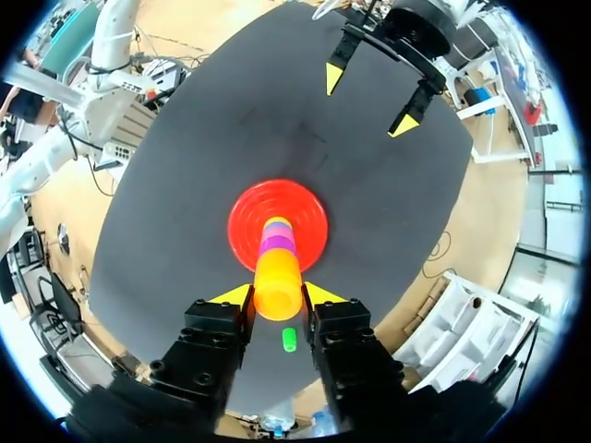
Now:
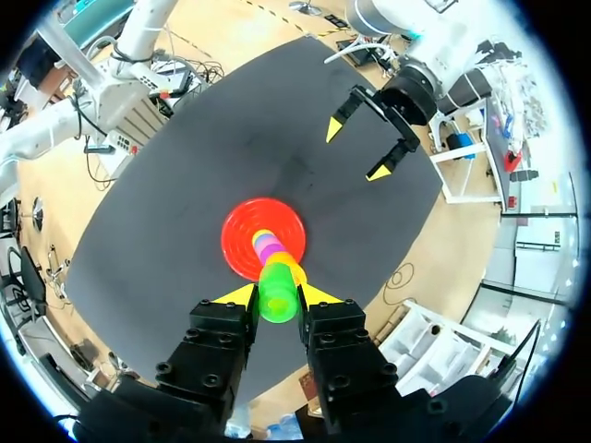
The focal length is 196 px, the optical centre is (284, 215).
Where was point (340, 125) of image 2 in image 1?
[340, 72]
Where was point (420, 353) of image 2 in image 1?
[462, 328]
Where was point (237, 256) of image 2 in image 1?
[250, 251]
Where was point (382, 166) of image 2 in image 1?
[407, 116]
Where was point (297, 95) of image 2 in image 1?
[290, 60]
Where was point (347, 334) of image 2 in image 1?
on the gripper
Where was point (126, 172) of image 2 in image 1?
[124, 181]
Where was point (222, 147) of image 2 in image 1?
[215, 132]
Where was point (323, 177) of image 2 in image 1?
[338, 145]
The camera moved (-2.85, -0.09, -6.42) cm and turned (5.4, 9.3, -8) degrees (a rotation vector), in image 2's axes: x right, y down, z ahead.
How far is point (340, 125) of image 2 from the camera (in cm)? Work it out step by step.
Match in image 1: (340, 72)
Lens distortion: too large to triangulate
Depth ≈ 25.6 cm
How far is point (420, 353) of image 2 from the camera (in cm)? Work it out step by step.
Match in image 1: (462, 328)
Lens distortion: too large to triangulate
Depth ≈ 88.5 cm
